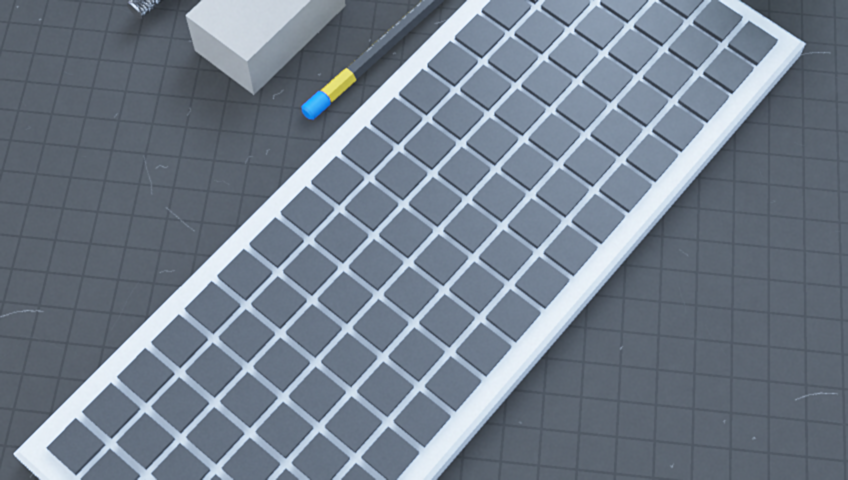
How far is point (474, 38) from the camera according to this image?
606mm

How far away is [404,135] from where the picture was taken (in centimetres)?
58.5

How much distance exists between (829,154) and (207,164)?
0.898ft

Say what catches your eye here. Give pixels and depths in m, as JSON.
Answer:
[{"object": "keyboard", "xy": [425, 248], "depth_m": 0.562}]

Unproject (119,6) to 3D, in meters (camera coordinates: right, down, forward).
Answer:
(-0.141, -0.108, 0.632)

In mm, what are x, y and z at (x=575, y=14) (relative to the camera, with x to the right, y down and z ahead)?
(68, -101, 611)

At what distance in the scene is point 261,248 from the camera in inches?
22.12

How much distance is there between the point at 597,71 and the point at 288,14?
0.138m

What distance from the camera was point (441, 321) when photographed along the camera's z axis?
549 millimetres

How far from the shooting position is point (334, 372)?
540 millimetres

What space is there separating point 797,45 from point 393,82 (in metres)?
0.181

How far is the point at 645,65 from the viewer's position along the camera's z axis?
0.604m

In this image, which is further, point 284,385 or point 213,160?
point 213,160

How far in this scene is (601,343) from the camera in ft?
1.848

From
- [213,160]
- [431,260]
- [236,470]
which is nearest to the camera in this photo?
[236,470]

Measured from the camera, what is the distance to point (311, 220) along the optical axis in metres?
0.567

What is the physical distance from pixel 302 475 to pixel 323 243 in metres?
0.097

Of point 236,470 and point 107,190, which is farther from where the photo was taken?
point 107,190
